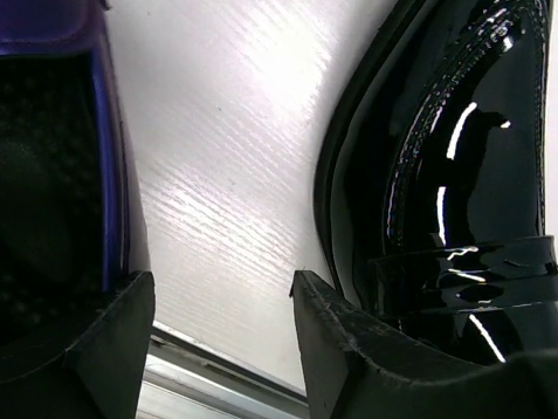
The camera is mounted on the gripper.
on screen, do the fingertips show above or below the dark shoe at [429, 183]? Below.
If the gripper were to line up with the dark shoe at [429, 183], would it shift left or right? Right.
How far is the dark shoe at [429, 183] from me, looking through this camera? Around 200 mm.
